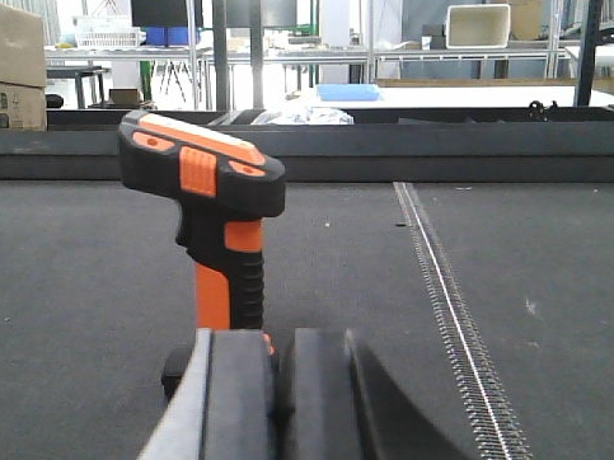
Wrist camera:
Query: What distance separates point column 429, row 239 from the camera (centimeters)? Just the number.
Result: 71.7
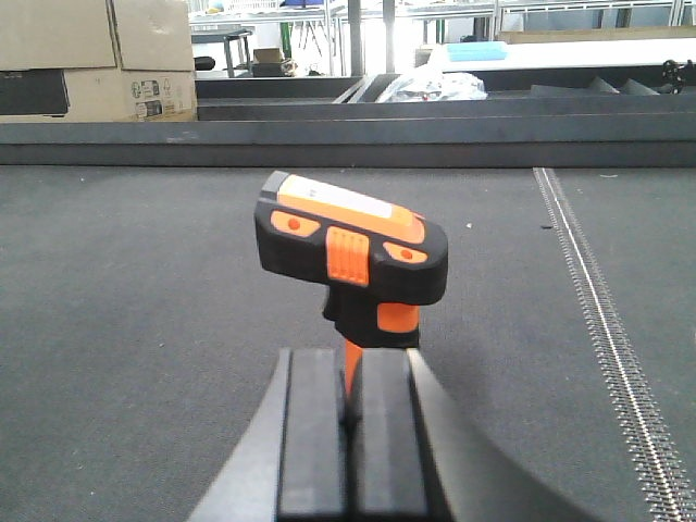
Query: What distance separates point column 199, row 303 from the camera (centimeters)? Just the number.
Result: 53.2
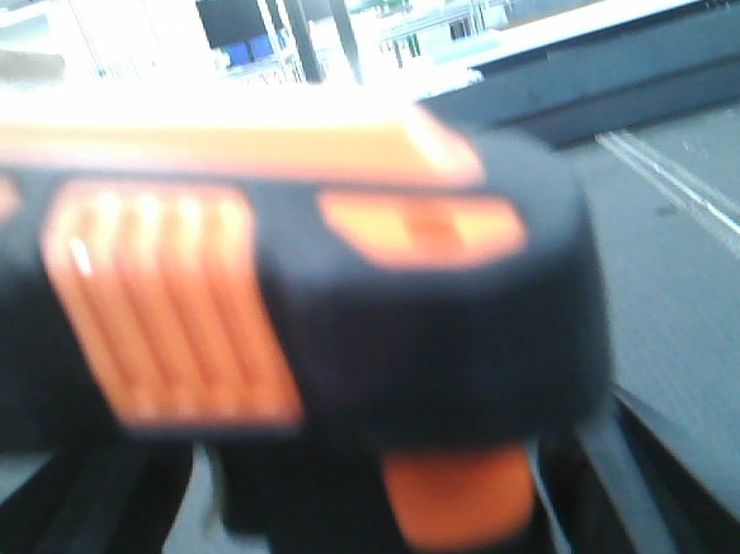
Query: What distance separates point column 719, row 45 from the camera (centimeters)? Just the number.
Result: 58.6
